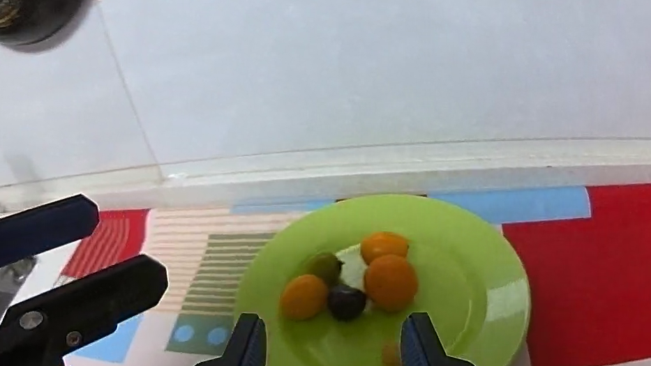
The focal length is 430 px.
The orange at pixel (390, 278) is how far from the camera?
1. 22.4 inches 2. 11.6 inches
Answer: 2
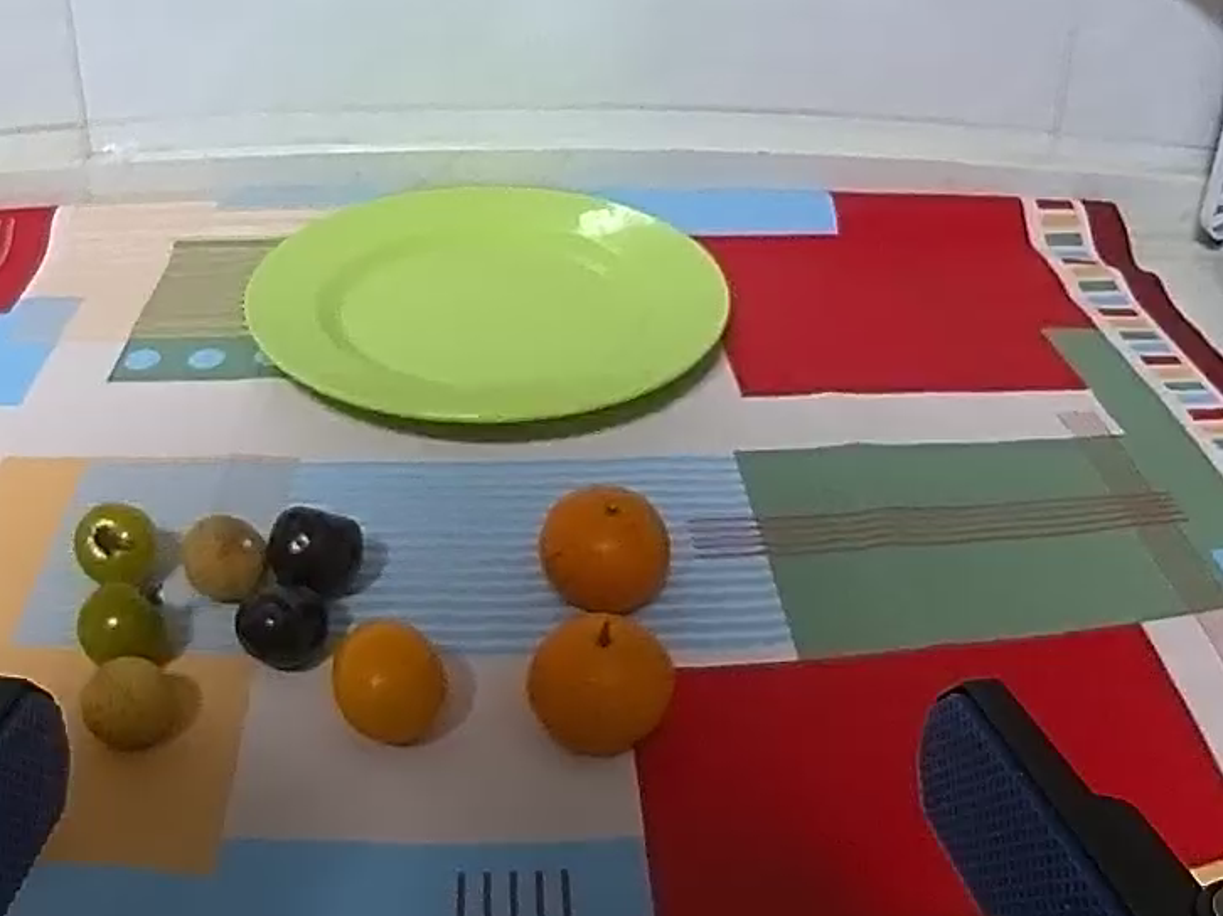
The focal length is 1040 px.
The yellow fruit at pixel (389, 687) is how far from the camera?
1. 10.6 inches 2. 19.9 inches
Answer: 1
